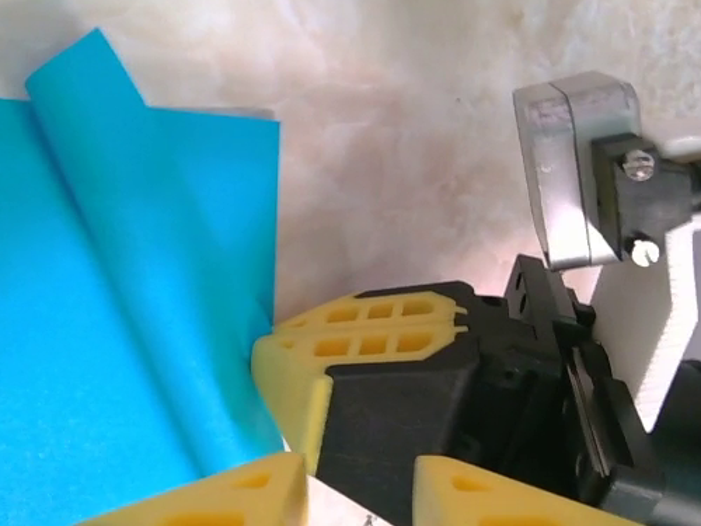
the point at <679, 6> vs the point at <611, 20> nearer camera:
The point at <611, 20>.
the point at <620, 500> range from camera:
101 millimetres.
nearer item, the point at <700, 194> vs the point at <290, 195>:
The point at <700, 194>.
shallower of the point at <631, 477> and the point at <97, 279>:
The point at <631, 477>.
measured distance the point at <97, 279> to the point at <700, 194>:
136 millimetres.
